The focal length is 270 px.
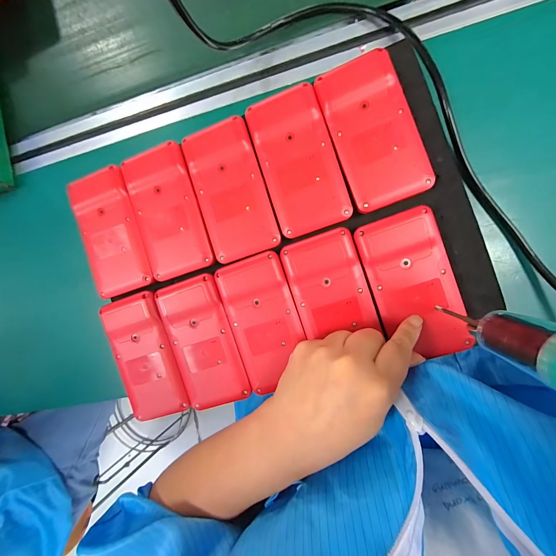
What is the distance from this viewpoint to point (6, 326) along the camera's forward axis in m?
0.476

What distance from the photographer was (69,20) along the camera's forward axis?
0.336 meters

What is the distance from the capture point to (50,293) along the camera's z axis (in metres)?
0.554

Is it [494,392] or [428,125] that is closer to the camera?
[494,392]

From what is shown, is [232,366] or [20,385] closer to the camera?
[232,366]

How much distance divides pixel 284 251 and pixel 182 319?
114 mm

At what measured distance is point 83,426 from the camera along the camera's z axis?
57.2cm

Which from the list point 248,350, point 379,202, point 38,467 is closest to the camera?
point 379,202

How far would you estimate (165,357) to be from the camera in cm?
25.9

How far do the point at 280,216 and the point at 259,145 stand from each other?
6.5cm

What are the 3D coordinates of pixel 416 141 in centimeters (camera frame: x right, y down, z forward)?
(10.9, -10.8, 21.1)

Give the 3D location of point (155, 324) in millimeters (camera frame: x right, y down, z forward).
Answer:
(-117, 45, 257)

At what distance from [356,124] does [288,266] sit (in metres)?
0.127

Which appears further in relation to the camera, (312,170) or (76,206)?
(76,206)

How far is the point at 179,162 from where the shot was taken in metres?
0.245

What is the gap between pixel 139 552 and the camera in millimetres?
191

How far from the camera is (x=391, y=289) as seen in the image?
21.9cm

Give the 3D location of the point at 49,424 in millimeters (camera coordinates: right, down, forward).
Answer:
(-476, 305, 559)

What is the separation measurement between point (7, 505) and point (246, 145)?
2.353ft

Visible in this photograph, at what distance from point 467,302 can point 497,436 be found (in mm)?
102

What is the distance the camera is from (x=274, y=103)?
0.228 metres

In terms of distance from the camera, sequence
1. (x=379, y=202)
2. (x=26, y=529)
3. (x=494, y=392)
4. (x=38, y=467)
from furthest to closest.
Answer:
(x=38, y=467)
(x=26, y=529)
(x=379, y=202)
(x=494, y=392)

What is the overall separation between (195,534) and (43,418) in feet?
1.892
